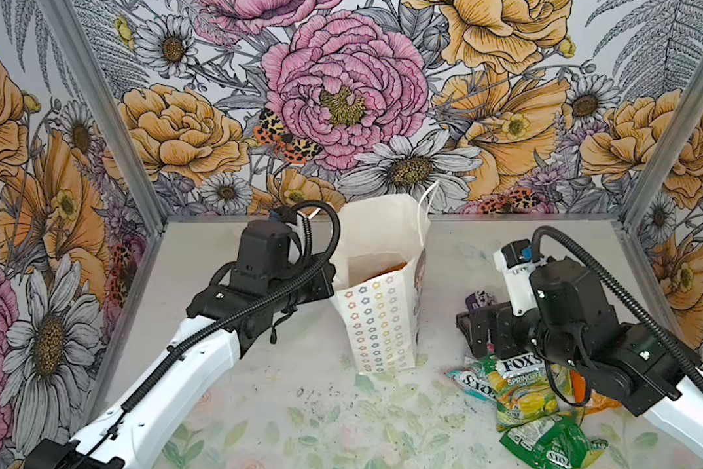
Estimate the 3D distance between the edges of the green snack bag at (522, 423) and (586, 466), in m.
0.116
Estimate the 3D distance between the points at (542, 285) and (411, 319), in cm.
36.8
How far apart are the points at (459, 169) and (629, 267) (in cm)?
45.8
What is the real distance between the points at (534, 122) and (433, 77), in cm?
24.5
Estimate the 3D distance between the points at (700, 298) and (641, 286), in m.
0.129
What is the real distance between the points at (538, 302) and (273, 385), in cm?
58.1
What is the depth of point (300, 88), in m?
1.007
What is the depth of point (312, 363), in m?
0.987
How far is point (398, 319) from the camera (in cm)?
85.7
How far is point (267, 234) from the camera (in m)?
0.605
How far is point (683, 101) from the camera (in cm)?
102.5
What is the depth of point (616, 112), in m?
1.060
